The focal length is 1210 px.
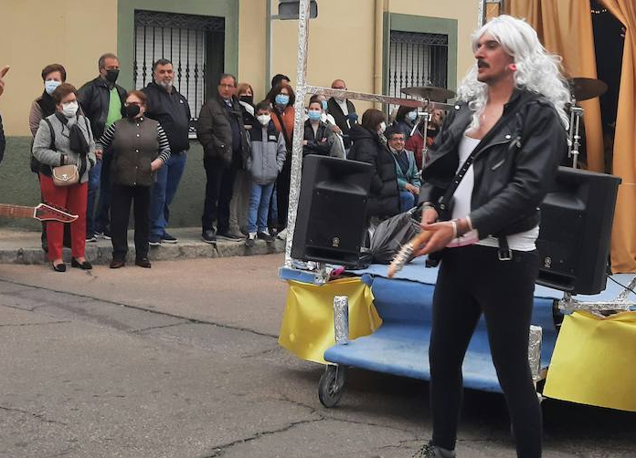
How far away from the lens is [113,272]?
11.1 meters

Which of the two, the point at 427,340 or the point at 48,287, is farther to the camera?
the point at 48,287

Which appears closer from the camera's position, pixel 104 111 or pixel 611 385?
pixel 611 385

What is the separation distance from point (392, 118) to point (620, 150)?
692 centimetres

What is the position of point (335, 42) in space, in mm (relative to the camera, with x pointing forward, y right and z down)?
(16055, 240, -2507)

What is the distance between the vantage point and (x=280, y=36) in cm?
1525

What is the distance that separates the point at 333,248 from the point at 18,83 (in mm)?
7404

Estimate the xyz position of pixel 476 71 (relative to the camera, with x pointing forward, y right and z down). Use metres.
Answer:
(4.82, 0.64, -0.63)

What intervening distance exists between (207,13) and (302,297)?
8265 millimetres

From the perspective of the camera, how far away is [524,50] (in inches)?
185

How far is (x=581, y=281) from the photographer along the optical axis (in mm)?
5782

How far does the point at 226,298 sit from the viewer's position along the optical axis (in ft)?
32.6

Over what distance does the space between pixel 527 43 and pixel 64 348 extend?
161 inches

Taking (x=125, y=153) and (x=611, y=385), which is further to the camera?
(x=125, y=153)

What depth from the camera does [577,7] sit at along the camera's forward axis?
856 cm

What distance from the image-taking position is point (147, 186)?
11185 mm

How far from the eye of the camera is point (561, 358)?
579 cm

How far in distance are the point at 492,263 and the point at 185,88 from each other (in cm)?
1051

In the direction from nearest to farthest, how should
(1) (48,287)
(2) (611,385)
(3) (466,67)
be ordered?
(2) (611,385), (1) (48,287), (3) (466,67)

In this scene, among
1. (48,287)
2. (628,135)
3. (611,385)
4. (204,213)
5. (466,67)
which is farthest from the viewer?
(466,67)

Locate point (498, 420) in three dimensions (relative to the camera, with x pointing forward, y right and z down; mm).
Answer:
(6308, 929, 982)

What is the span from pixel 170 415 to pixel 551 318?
197 centimetres

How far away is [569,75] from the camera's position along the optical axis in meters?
8.52
